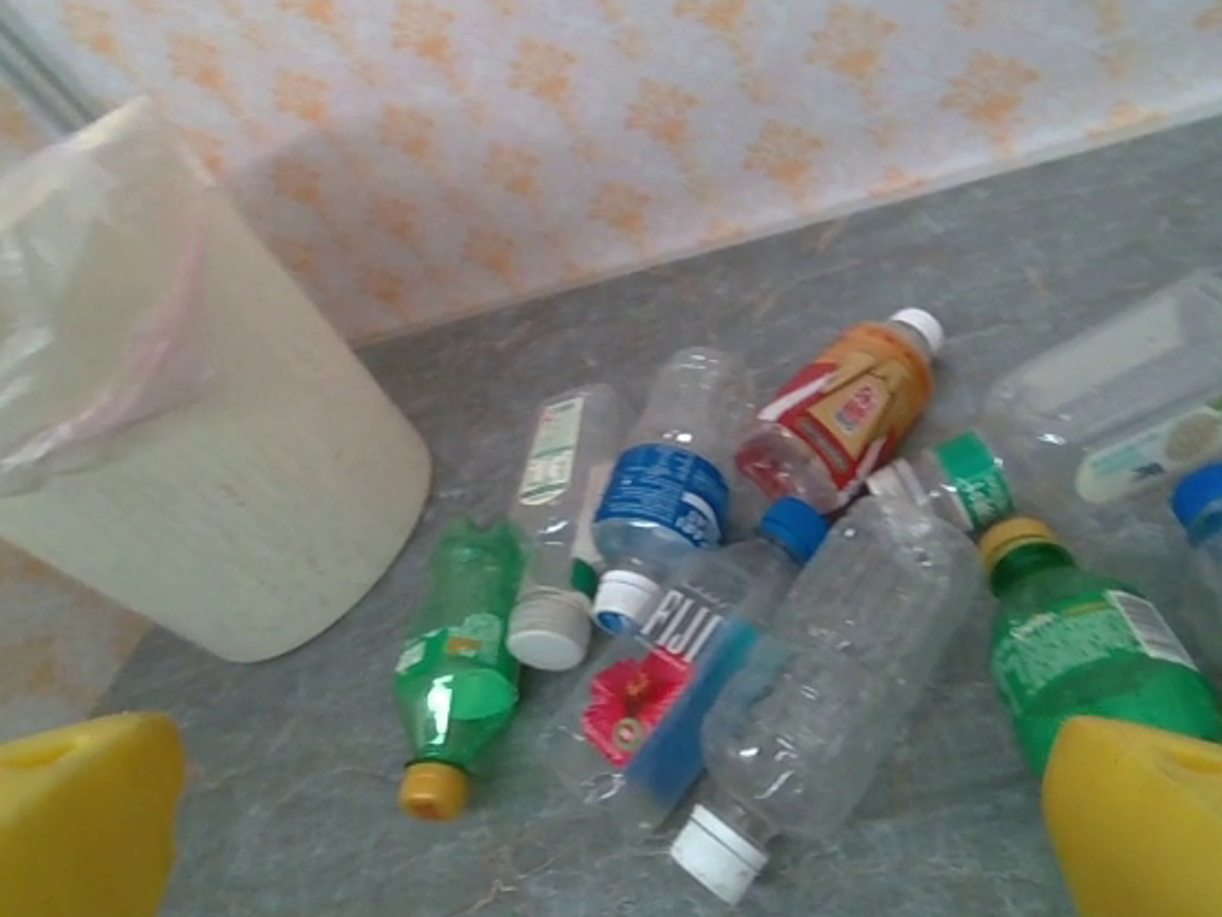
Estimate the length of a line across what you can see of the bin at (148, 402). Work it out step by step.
Physical size ≈ 21.8 cm
Edge pixels: (0, 534), (300, 294)
Apparent size = √((300 - 0)² + (534 - 294)²) = 384 px
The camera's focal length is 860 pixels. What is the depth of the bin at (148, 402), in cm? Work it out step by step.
Distance = focal length · physical size / apparent size = 860 · 21.8 / 384 = 48.8 cm
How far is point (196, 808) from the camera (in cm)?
52.2
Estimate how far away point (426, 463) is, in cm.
63.5
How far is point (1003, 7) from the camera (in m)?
0.514
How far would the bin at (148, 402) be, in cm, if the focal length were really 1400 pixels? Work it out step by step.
Distance = focal length · physical size / apparent size = 1400 · 21.8 / 384 = 79.5 cm
